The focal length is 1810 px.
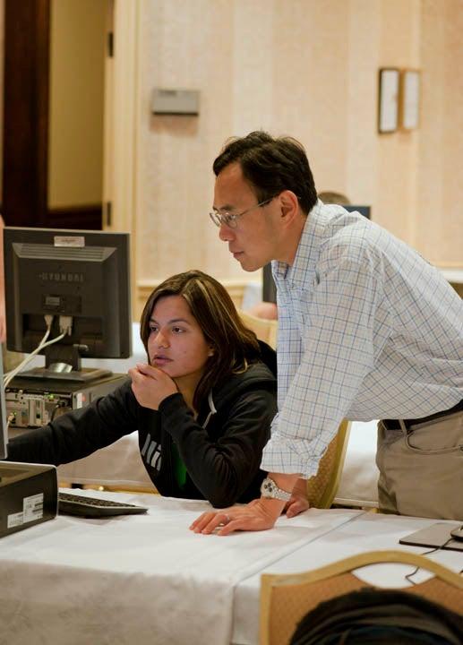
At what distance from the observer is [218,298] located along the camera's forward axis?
15.4 ft

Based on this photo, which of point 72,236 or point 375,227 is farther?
point 72,236

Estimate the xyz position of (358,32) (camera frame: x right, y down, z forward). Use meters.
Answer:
(0.83, -1.88, 11.78)

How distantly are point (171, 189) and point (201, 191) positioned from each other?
7.5 inches

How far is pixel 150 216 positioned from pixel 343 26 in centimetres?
192

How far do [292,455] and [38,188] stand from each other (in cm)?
1019

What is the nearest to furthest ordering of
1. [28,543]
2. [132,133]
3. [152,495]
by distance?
[28,543], [152,495], [132,133]

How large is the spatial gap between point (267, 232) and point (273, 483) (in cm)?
53

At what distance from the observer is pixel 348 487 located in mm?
5146

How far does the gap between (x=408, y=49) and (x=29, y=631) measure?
935cm

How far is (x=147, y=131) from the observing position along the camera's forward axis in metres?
10.8

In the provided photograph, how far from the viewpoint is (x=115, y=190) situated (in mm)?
10800

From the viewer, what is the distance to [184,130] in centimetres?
1090

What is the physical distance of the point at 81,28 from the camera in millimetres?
14178

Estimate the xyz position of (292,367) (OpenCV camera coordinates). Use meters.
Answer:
(0.14, 0.10, 4.03)

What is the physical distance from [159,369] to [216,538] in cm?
95

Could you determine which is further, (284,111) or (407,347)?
(284,111)

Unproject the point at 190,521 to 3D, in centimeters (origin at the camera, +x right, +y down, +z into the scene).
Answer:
(-9, 43, 395)

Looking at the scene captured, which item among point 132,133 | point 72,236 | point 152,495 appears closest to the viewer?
point 152,495

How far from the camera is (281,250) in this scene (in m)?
3.84

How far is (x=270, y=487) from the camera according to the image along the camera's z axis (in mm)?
3789

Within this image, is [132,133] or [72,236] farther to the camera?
[132,133]

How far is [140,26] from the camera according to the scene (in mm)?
10633
